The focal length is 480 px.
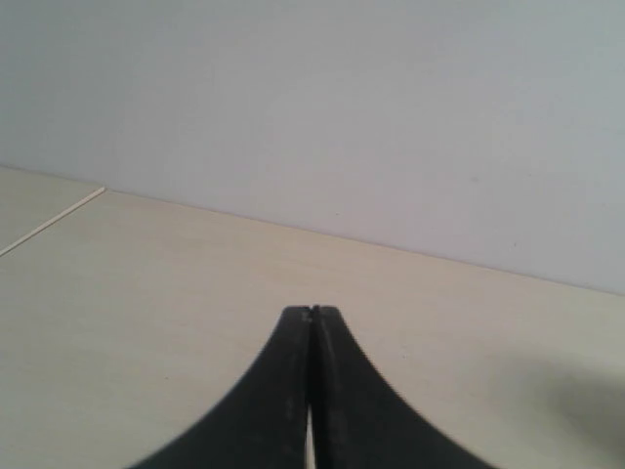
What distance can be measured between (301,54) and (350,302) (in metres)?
0.30

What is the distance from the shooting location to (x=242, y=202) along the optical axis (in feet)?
2.28

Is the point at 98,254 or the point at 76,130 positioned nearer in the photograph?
the point at 98,254

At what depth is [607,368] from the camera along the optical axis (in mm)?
511

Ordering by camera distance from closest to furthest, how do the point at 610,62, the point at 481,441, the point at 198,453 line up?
the point at 198,453
the point at 481,441
the point at 610,62

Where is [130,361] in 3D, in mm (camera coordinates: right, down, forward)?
(-152, 125, 408)

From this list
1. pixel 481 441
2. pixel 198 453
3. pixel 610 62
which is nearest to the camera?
pixel 198 453

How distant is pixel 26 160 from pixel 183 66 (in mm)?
292

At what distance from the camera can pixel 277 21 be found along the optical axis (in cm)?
57.1

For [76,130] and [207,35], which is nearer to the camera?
[207,35]

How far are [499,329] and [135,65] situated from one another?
1.794ft

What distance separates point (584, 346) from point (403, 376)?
0.24 meters

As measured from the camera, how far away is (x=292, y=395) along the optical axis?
78 millimetres

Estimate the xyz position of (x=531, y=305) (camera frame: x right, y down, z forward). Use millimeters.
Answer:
(278, 117, 611)

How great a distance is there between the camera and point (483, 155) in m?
0.61

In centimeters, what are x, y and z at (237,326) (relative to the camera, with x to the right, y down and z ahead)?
(-7.2, 11.2, 47.3)

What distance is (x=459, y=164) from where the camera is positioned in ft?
2.05

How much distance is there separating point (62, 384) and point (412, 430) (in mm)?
382

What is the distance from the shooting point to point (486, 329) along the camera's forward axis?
0.54m

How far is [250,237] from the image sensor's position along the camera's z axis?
65.2cm

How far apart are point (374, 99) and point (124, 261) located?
0.35 metres

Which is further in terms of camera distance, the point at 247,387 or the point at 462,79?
the point at 462,79

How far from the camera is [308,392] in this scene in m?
0.10
